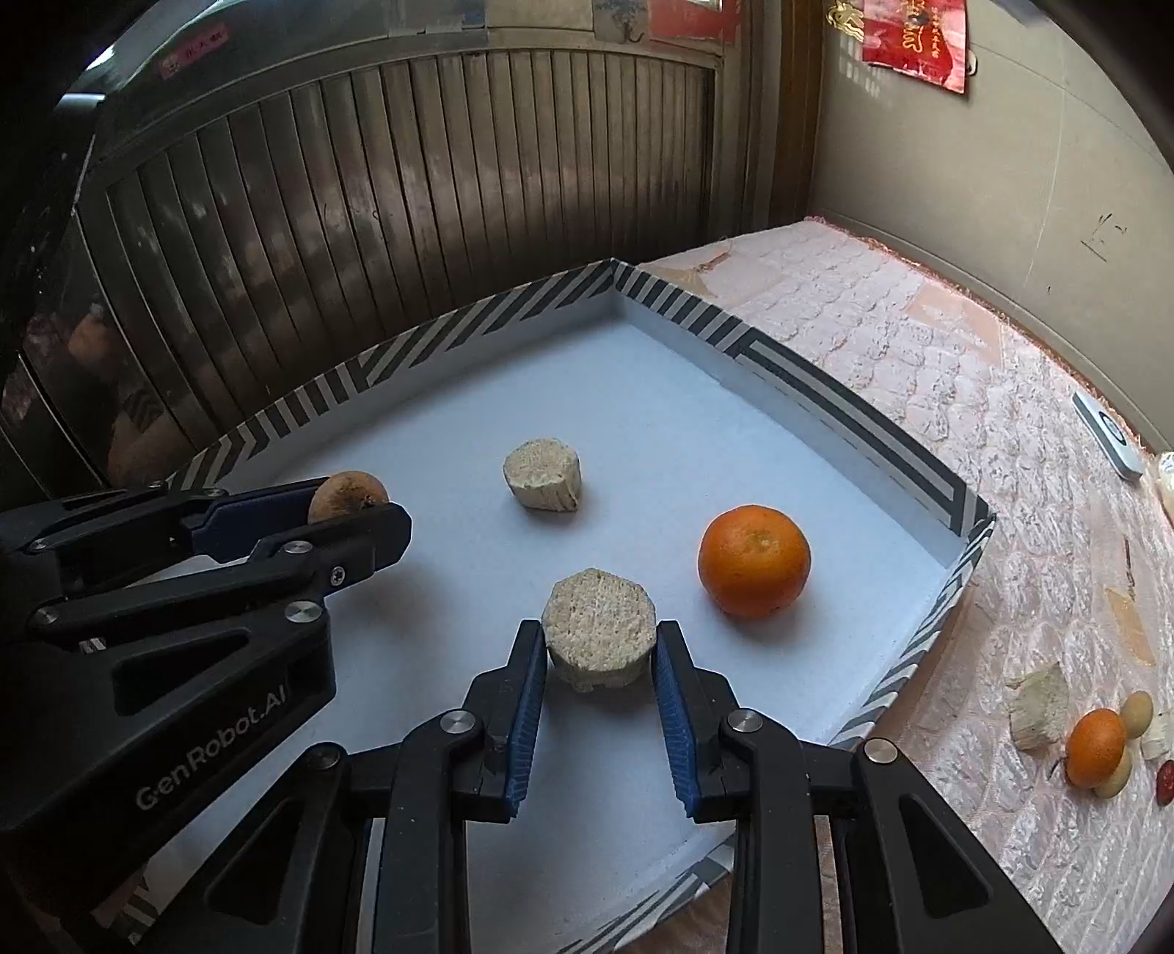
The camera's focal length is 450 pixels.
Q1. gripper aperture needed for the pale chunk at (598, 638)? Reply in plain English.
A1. Width-wise, the pale chunk at (598, 638) comes in at 2.8 centimeters.

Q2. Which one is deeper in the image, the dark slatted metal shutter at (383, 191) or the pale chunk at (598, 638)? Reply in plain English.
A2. Of the pale chunk at (598, 638) and the dark slatted metal shutter at (383, 191), the more remote from the camera is the dark slatted metal shutter.

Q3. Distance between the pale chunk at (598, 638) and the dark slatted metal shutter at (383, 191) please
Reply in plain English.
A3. Taking depth into account, the pale chunk at (598, 638) and the dark slatted metal shutter at (383, 191) are 32.9 centimeters apart.

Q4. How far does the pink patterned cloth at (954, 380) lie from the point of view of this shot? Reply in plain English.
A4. The range from the camera to the pink patterned cloth at (954, 380) is 21.9 centimeters.

